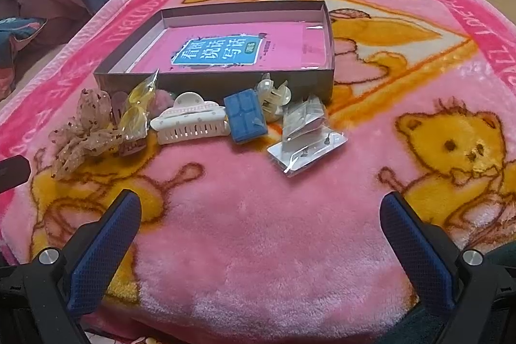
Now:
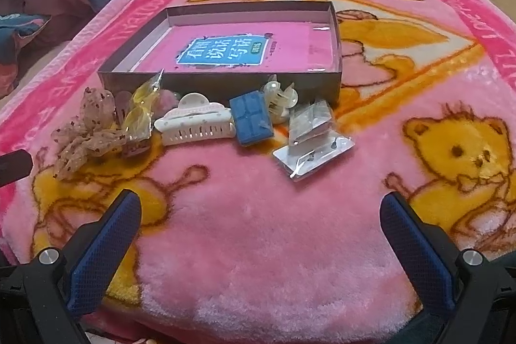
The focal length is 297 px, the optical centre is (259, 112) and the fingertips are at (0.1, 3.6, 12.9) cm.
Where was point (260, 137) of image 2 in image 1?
[254, 135]
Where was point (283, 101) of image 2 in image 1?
[276, 99]
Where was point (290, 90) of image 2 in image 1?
[284, 88]
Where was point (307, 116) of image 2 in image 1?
[300, 113]
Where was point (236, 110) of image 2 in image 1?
[230, 108]
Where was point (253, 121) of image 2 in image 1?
[247, 119]
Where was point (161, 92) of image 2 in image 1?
[157, 92]
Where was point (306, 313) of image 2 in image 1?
[302, 307]
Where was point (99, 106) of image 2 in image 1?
[95, 106]
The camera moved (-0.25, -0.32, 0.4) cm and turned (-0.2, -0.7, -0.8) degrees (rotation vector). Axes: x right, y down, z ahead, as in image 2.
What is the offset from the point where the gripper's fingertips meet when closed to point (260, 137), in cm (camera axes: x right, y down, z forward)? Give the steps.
In image 1: (254, 135)
Lens distortion: small
Without the rotation = (254, 135) rotated by (0.2, 0.7, 0.8) degrees = (257, 134)
Shift in x = 257 − 260 = -3 px, too small to triangulate
Depth ≈ 25.8 cm
Right of the camera = (x − centre x) × depth / focal length = (260 − 259) × 25.8 / 297 = 0.1 cm
Down from the camera = (y − centre y) × depth / focal length = (137 − 112) × 25.8 / 297 = 2.2 cm
Offset = (right, down, depth) − fingertips = (0.1, 2.2, 25.8) − (0.1, 3.6, 12.9) = (0.0, -1.4, 12.9) cm
If I closed now, would that point be between the fingertips? no
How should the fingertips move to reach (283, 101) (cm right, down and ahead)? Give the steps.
In image 1: (276, 99)
Lens distortion: small
Without the rotation = (276, 99) rotated by (0.2, 0.7, 0.8) degrees = (280, 98)
Shift in x = 280 − 283 = -3 px, too small to triangulate
Depth ≈ 28.2 cm
Right of the camera = (x − centre x) × depth / focal length = (283 − 259) × 28.2 / 297 = 2.3 cm
Down from the camera = (y − centre y) × depth / focal length = (101 − 112) × 28.2 / 297 = -1.0 cm
Offset = (right, down, depth) − fingertips = (2.3, -1.0, 28.2) − (0.1, 3.6, 12.9) = (2.2, -4.6, 15.3) cm
If I closed now, would that point be between the fingertips? no
